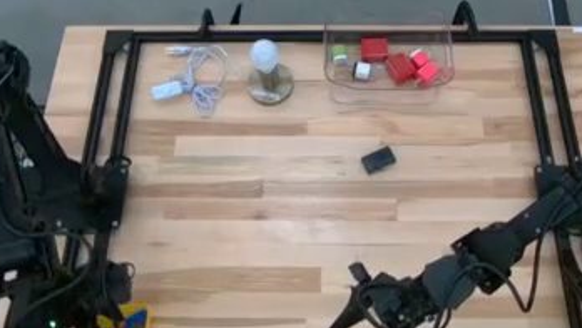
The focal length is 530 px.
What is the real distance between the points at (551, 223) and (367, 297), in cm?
26.8
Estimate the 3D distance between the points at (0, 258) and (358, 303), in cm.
47.2
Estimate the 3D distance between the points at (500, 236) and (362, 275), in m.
0.200
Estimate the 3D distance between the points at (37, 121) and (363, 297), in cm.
55.4
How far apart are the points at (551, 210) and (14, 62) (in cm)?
74.1
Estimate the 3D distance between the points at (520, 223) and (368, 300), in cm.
23.6
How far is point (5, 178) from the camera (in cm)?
68.2
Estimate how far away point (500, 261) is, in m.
0.715
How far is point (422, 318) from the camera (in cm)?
71.7
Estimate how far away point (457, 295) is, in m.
0.645
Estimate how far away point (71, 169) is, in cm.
88.6
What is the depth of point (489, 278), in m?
0.723
